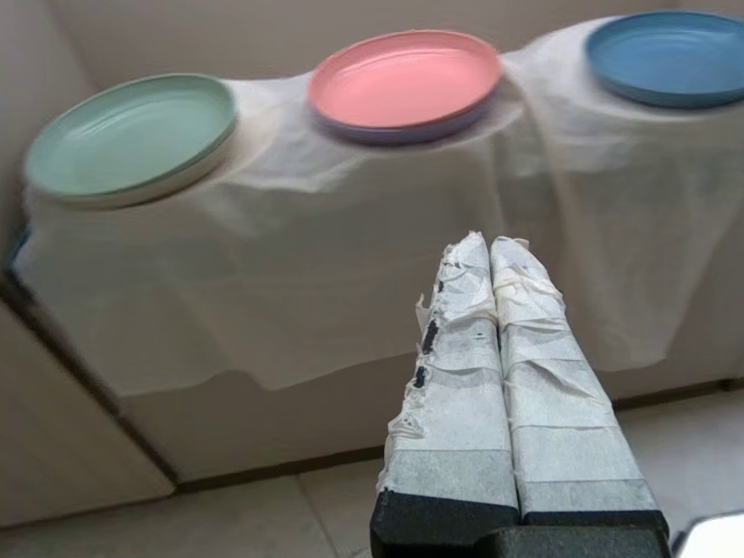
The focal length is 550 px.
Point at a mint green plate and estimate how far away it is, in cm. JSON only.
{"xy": [135, 137], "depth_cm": 55.3}
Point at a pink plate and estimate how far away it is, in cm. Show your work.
Location: (410, 78)
Edges: (308, 95), (500, 64)
Apparent size = sqrt((500 - 308)**2 + (95 - 64)**2) = 194 px
Physical size ~ 20.1 cm
Depth = focal length * physical size / apparent size = 550 * 20.1 / 194 = 57.0 cm
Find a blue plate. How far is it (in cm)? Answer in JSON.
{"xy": [676, 59], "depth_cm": 60.8}
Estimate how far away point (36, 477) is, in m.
0.71
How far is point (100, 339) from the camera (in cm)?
54.1
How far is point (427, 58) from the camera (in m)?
0.62
